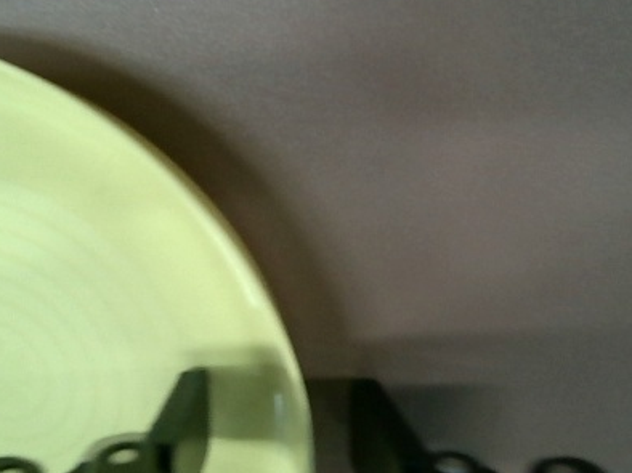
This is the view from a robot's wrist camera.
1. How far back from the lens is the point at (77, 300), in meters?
0.150 meters from the camera.
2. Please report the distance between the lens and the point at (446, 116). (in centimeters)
12.5 centimeters from the camera.
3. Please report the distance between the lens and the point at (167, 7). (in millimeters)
Looks like 126 millimeters.
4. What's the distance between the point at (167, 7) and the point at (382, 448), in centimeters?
Roughly 10.2 centimeters in a straight line.
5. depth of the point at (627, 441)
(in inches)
I'd say 5.7 inches.
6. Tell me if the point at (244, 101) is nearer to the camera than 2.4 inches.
no
